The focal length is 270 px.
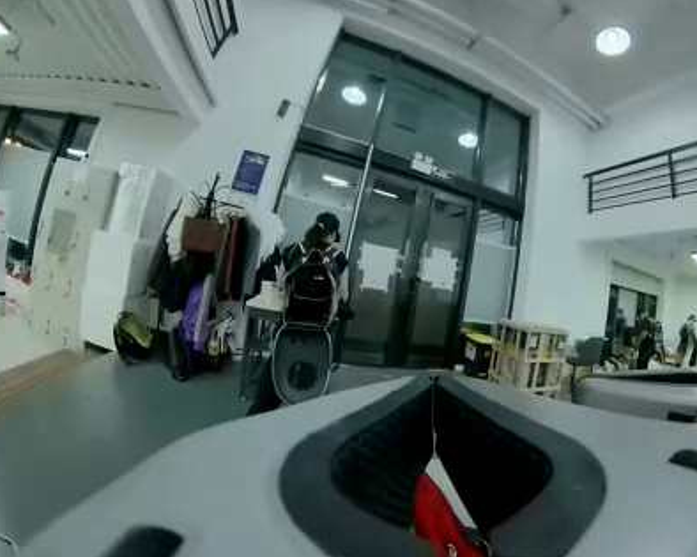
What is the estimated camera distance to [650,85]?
1846 millimetres

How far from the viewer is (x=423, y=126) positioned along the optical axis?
3282 mm

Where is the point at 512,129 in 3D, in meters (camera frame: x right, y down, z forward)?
(2.636, -2.527, 3.478)

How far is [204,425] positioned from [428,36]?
16.209ft

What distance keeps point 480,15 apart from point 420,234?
11.687 ft

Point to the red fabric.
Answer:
(450,547)

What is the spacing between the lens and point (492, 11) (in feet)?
7.81

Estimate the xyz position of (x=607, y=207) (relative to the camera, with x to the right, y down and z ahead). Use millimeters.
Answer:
(4052, -1075, 2845)

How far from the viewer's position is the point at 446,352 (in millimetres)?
3410

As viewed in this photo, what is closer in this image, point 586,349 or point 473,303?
point 586,349

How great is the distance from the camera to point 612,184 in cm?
276.1

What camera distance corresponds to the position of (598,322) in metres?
3.48

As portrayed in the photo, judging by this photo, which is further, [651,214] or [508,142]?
[508,142]

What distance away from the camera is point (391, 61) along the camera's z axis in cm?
315.9

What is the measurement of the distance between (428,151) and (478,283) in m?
2.03

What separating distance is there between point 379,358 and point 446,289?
1249 millimetres

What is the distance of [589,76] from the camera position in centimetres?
247.3
